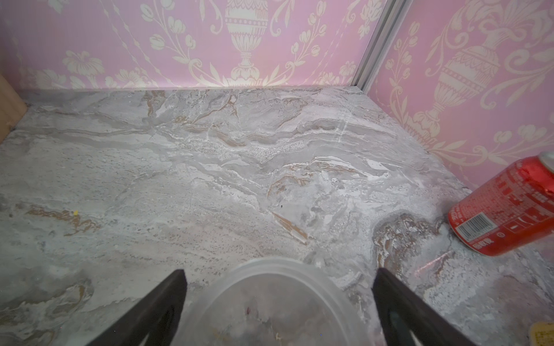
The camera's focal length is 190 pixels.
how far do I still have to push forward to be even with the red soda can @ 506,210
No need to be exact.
10 cm
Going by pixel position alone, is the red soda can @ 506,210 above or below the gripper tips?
above
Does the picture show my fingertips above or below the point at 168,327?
above
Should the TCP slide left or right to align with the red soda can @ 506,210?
right
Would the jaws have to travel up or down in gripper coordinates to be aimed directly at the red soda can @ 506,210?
down
